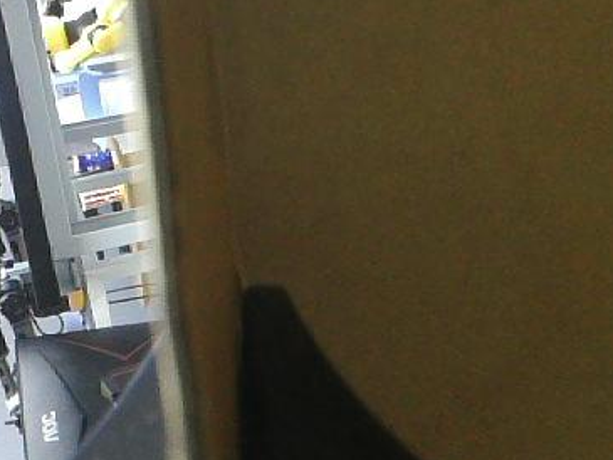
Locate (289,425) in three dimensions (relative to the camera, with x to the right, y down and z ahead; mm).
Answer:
(-2, 19, 84)

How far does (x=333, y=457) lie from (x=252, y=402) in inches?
0.70

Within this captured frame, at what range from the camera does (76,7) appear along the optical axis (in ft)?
8.565

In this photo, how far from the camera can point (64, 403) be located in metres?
1.413

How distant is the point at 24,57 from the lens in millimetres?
1345

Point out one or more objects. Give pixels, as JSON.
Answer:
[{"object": "box", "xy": [454, 22]}]

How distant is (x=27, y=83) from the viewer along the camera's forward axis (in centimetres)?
136.4

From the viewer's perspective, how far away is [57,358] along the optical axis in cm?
146.2

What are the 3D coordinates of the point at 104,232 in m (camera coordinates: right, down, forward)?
(-0.385, 0.006, 1.572)

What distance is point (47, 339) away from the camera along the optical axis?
1509 millimetres

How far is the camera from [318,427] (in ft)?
0.275

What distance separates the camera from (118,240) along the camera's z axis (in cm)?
160.3
